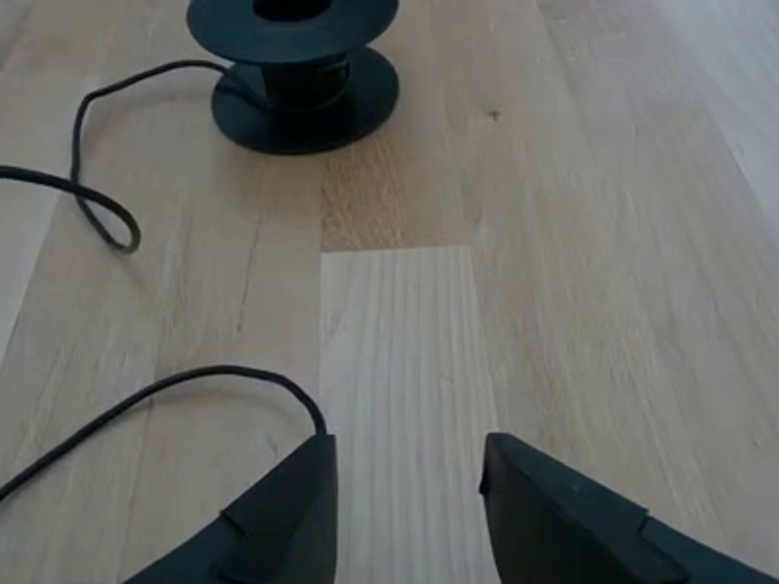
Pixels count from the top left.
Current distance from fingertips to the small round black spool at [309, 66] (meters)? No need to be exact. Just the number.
0.13

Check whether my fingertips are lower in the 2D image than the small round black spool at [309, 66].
yes

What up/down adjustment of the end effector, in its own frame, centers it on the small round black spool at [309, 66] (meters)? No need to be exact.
up 0.07

